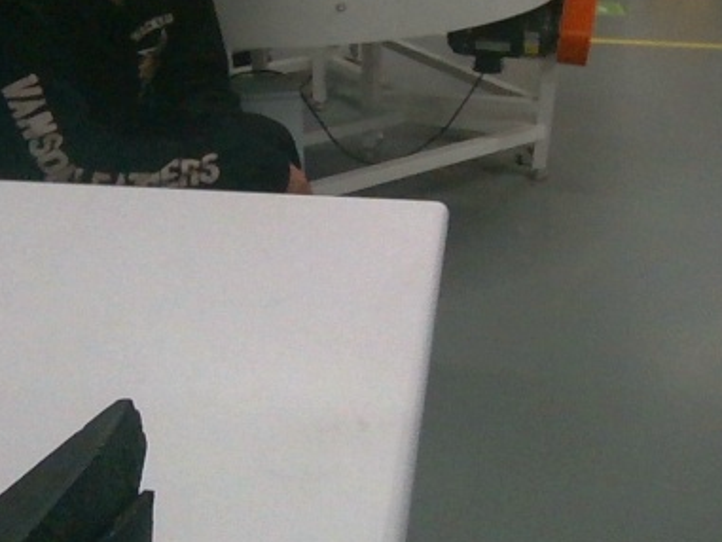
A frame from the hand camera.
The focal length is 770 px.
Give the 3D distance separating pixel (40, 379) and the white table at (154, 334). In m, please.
about 0.076 m
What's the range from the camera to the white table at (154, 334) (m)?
about 0.534 m
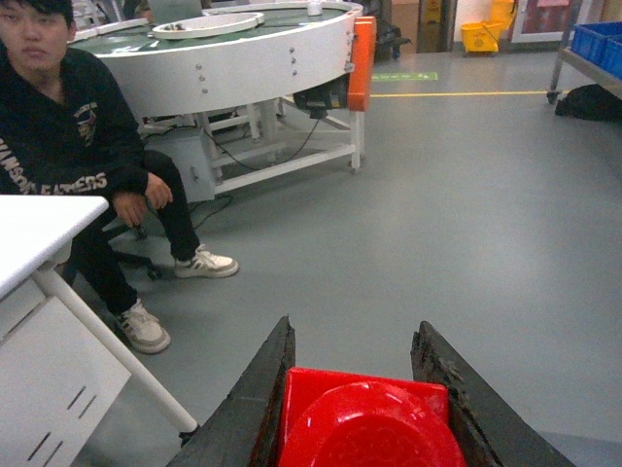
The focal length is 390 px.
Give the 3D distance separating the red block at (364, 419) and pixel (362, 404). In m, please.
about 0.003 m
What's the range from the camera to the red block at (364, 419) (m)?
about 0.064 m
